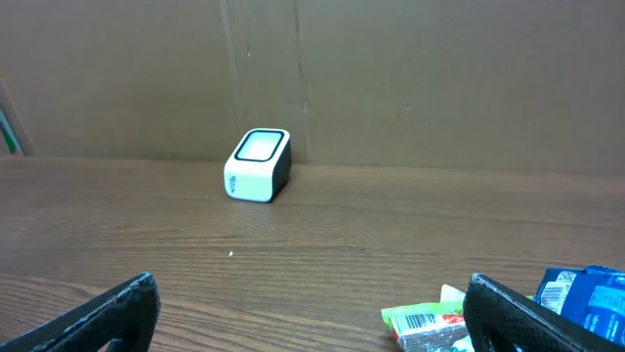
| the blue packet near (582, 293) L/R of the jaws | right |
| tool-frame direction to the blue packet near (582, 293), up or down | down |
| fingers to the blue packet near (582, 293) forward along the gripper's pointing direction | 0.08m |
